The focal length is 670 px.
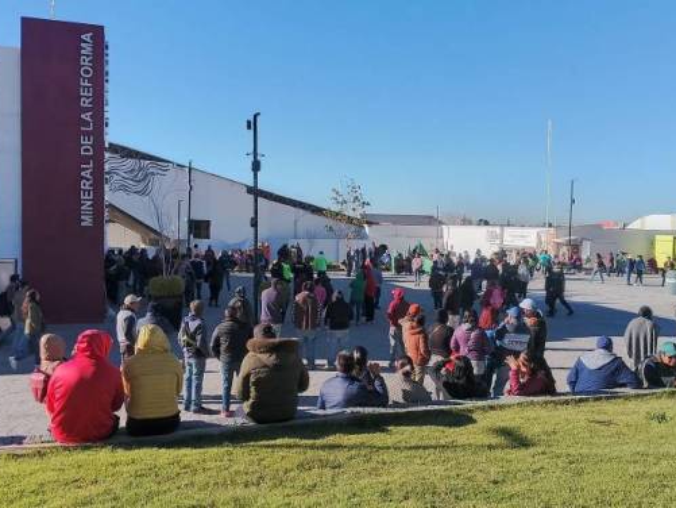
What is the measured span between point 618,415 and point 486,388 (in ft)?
4.86

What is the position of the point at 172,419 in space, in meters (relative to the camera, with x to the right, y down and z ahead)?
(-1.45, 1.45, 5.86)

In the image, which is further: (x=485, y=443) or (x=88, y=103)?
(x=88, y=103)

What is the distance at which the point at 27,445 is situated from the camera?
217 inches

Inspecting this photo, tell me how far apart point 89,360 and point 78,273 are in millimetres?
11064

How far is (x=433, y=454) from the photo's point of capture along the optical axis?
5.40 m

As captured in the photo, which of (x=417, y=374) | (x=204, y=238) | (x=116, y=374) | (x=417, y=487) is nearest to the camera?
(x=417, y=487)

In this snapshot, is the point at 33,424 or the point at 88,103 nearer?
the point at 33,424

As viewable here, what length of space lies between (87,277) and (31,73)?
16.1 feet

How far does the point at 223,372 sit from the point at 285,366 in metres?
1.50

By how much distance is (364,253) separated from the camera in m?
32.8

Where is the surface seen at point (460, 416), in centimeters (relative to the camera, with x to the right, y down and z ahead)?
(121, 161, 662)

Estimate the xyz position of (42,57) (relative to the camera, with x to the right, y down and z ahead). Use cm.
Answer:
(-689, -457, 1559)

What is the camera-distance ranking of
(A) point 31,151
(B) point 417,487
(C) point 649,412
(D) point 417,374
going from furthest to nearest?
1. (A) point 31,151
2. (D) point 417,374
3. (C) point 649,412
4. (B) point 417,487

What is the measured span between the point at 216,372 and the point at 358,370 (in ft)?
13.1

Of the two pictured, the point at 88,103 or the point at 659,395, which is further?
the point at 88,103

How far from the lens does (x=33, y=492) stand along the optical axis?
14.8 feet

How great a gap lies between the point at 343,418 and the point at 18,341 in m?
6.51

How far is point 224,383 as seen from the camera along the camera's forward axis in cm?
751

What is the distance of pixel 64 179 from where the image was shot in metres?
15.8

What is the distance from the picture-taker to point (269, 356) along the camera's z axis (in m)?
6.23

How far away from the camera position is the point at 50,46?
51.1 ft

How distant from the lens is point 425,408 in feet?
22.1
